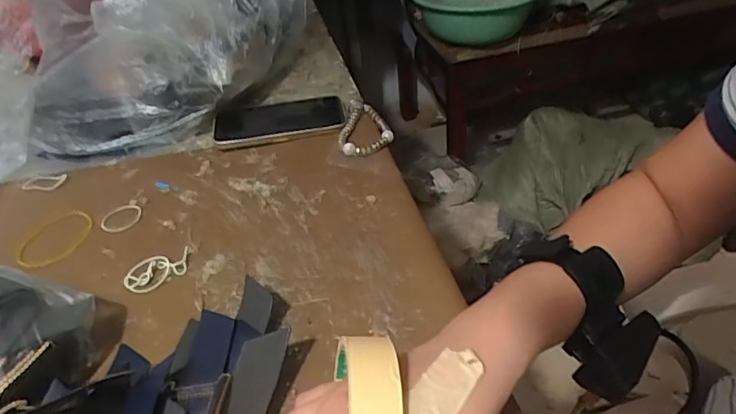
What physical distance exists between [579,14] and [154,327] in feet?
4.072

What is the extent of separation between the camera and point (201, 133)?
638 millimetres

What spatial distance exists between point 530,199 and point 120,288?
106.6 cm

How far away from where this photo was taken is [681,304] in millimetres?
492

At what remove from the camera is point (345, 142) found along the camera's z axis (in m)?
0.571

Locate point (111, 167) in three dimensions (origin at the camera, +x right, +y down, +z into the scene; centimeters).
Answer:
(-30.3, -4.6, 60.2)

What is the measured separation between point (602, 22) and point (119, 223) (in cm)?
122.6

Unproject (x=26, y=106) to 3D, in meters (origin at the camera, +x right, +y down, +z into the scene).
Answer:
(-0.385, -0.114, 0.575)

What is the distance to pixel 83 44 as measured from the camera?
0.664 meters

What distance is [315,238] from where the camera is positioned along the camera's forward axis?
466 millimetres

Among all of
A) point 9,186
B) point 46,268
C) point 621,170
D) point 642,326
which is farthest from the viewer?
point 621,170

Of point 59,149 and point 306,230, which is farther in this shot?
point 59,149

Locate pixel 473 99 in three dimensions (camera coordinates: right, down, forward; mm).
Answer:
(282, -289, 1364)

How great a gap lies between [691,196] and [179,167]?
1.628ft

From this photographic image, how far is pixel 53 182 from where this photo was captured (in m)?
0.577

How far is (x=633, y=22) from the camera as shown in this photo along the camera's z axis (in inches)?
51.94

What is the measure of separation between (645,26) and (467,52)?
0.540m

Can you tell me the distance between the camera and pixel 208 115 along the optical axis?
1.992ft

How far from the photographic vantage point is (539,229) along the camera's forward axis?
1287 mm

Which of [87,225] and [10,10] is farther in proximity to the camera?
[10,10]

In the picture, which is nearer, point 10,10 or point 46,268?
point 46,268

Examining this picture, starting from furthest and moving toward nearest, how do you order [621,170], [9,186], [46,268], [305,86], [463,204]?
[463,204]
[621,170]
[305,86]
[9,186]
[46,268]

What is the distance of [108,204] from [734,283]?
24.91 inches
